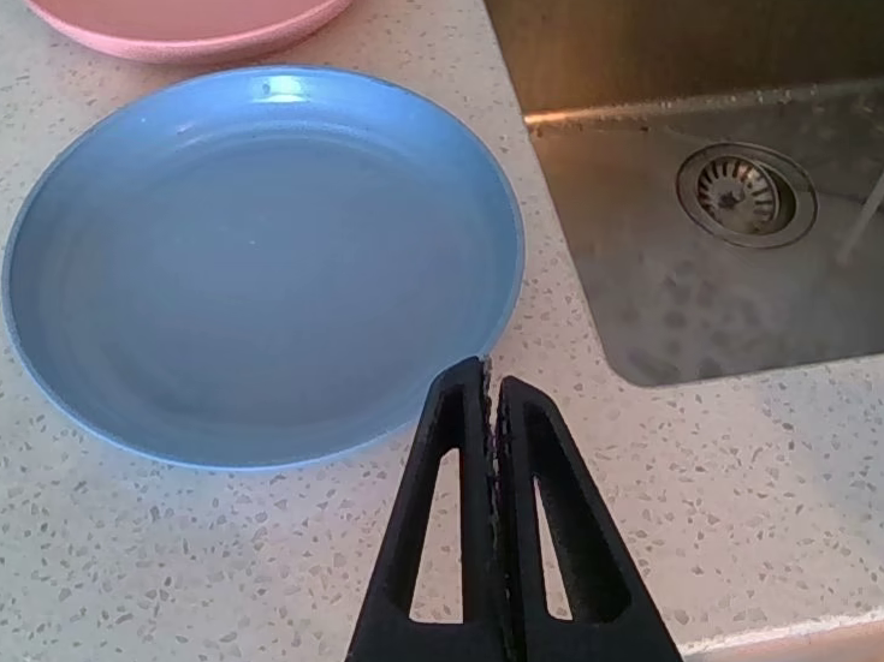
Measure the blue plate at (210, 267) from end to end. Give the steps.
True span ≈ 19.0 cm
Edge pixels: (5, 267), (521, 267)
Span in pixels = 521 - 5 = 516 px
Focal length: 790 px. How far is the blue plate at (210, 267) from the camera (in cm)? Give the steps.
Depth = focal length · true span / span in pixels = 790 · 19.0 / 516 = 29.1 cm
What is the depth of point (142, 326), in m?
0.30
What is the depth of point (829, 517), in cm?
28.1
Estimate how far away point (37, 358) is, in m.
0.27
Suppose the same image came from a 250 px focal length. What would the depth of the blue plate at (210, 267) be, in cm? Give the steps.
Depth = focal length · true span / span in pixels = 250 · 19.0 / 516 = 9.2 cm
